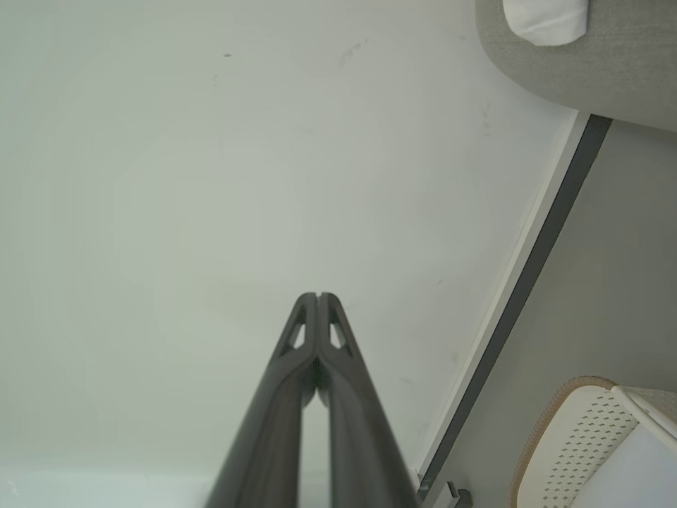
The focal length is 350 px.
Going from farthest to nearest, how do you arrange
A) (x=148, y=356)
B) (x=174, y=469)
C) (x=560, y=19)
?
(x=174, y=469)
(x=148, y=356)
(x=560, y=19)

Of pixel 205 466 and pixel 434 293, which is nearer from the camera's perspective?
pixel 434 293

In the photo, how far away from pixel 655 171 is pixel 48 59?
0.855 metres

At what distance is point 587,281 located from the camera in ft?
1.942

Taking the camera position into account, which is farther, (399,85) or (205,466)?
(205,466)

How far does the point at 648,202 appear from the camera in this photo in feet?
1.661

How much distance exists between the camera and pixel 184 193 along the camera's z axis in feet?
1.823

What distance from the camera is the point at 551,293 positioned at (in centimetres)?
66.9

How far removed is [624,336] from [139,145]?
0.782m

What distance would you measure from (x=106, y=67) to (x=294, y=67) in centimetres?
25.5

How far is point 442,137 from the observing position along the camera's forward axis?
56.1 centimetres

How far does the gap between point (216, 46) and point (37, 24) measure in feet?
0.764

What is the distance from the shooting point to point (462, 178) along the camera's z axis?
0.596 metres

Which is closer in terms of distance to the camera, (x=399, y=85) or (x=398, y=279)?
(x=399, y=85)

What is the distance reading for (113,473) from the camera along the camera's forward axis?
0.875 meters

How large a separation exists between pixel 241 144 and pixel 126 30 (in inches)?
7.84

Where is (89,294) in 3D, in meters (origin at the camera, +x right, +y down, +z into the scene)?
(-0.466, 0.075, 0.616)

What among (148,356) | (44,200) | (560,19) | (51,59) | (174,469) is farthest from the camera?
(174,469)

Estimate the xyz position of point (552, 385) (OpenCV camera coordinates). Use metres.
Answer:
(0.397, 0.244, 0.634)

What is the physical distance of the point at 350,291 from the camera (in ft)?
2.215

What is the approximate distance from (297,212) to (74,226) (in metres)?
0.374

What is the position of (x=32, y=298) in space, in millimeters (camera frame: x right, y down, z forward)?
(-573, 81, 603)

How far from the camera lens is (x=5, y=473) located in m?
0.815
